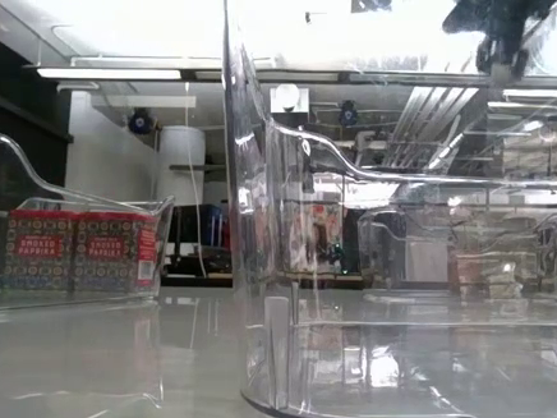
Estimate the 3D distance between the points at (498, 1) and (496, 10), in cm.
0.8
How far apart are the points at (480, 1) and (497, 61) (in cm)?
10.1
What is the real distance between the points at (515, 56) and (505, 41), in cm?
2.2
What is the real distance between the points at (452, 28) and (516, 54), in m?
0.110
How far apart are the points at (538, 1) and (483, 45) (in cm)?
7.4
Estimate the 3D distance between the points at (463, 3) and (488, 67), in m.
0.110
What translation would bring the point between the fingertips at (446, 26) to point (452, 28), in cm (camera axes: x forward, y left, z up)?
-0.3, -0.5, -0.3
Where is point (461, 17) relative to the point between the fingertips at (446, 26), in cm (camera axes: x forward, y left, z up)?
-0.8, -1.1, 0.4
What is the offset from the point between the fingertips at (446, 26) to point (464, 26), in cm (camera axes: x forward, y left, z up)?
-0.1, -1.5, 0.0
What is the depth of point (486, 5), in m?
0.353
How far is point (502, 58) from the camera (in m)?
0.438
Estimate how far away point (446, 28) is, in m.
0.365
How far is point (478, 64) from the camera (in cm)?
46.2
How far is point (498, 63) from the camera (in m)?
0.442
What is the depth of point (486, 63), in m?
0.461
